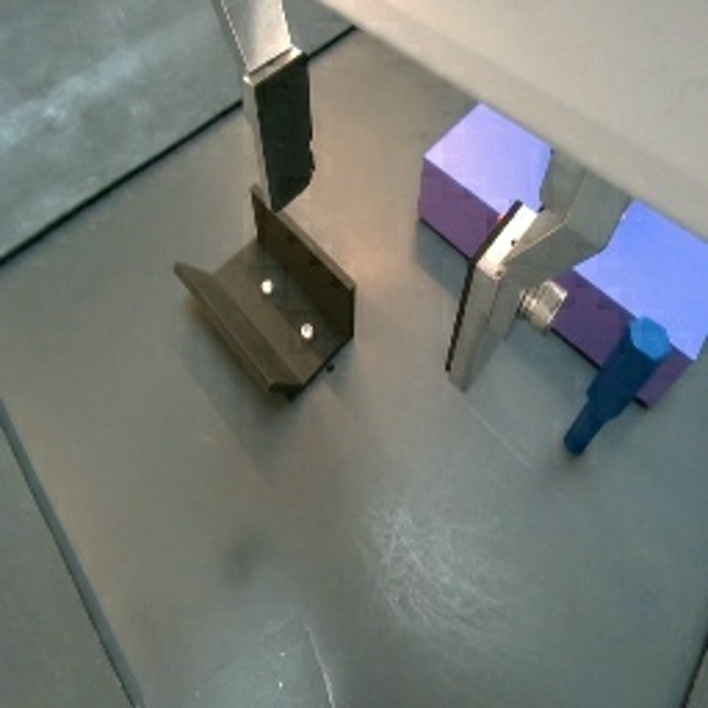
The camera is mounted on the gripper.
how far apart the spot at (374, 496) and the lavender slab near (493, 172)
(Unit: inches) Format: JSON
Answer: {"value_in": 8.9}
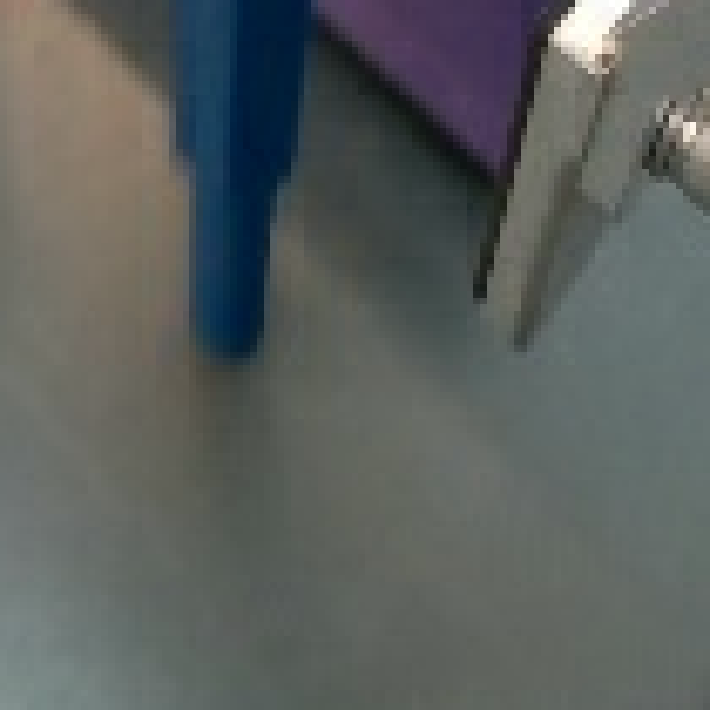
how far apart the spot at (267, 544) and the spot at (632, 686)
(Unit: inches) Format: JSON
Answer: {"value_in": 2.6}
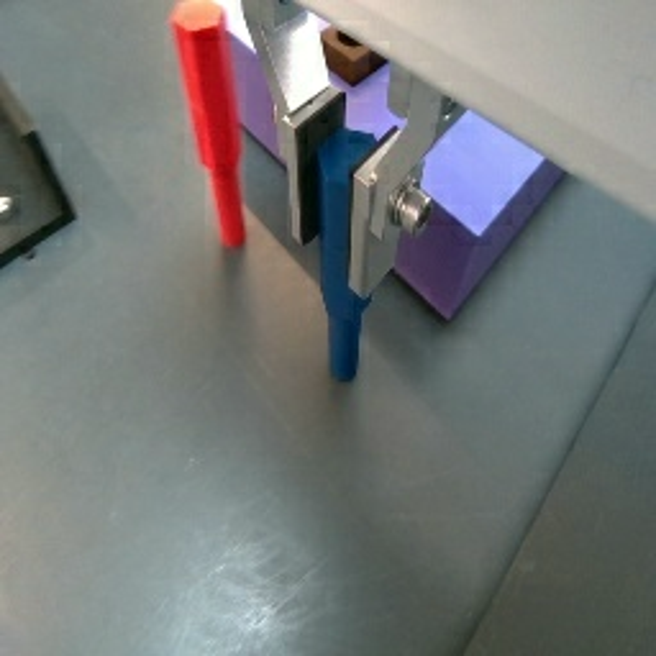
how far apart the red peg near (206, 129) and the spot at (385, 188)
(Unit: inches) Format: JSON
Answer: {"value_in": 4.3}
